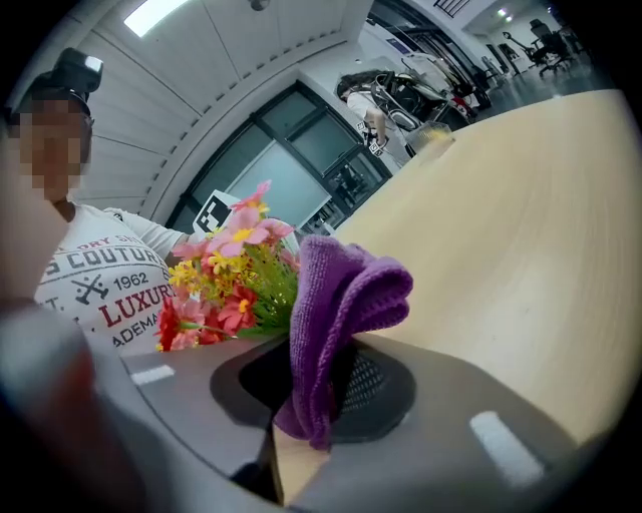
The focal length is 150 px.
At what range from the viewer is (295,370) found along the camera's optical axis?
73 millimetres

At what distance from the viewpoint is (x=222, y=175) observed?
2206 millimetres

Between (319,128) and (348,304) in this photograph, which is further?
(319,128)

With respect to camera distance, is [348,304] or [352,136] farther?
[352,136]

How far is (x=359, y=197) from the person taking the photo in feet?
7.789

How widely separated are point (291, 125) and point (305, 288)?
2989mm

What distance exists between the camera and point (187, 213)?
2239 mm

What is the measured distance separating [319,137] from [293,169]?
690 millimetres

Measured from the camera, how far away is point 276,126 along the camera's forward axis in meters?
2.042

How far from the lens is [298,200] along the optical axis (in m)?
2.350

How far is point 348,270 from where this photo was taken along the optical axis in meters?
0.075

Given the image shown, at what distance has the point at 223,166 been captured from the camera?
216.4 cm

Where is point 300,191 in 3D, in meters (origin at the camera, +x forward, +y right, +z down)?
(2.313, -0.250, -1.026)

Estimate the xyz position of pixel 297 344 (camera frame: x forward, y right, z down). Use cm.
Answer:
(7.3, -1.0, 4.7)

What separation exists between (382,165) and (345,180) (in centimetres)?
67.5

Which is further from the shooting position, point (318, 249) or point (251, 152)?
point (251, 152)

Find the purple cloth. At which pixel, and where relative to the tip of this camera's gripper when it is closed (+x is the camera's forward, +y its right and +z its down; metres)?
(335, 301), offset (-0.032, 0.017, -0.030)

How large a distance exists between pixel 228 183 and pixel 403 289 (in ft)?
9.712
